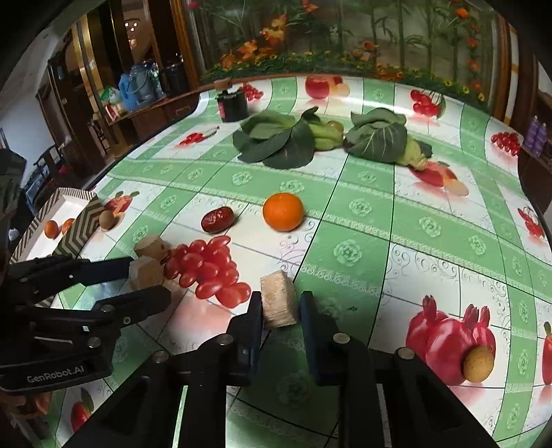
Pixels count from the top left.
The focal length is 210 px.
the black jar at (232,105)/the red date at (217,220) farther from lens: The black jar
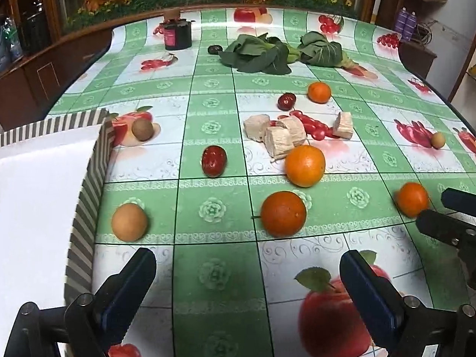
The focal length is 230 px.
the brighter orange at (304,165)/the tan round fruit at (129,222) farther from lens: The brighter orange
